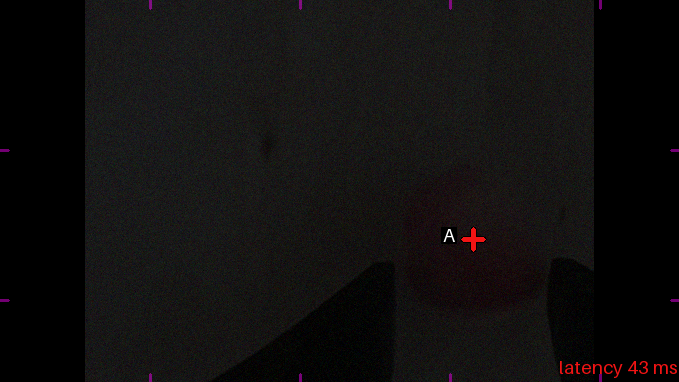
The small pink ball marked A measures 1.0 in across.
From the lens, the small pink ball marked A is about 4.4 in away.
